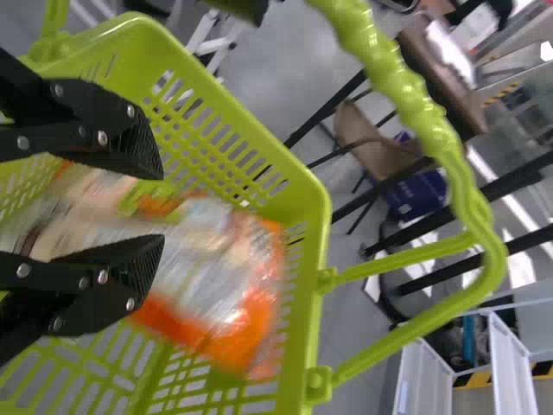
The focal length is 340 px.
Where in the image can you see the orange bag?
(216, 268)

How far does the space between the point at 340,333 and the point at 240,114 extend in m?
1.457

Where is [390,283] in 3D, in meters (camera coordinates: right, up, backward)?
(0.610, -0.430, -1.876)

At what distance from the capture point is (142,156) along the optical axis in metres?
0.160

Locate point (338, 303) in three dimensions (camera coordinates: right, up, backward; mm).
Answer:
(280, -472, -1644)

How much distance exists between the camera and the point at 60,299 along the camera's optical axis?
11.5 cm

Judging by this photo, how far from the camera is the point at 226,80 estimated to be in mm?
1849

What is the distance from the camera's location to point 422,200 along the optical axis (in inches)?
88.89

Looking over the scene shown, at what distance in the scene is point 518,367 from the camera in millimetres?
1400

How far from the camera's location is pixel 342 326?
1.587m

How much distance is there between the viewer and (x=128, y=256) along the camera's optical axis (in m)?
0.142

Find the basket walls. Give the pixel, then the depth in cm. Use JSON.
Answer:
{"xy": [259, 130], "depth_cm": 30.8}

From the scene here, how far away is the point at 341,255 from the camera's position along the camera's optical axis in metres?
1.817
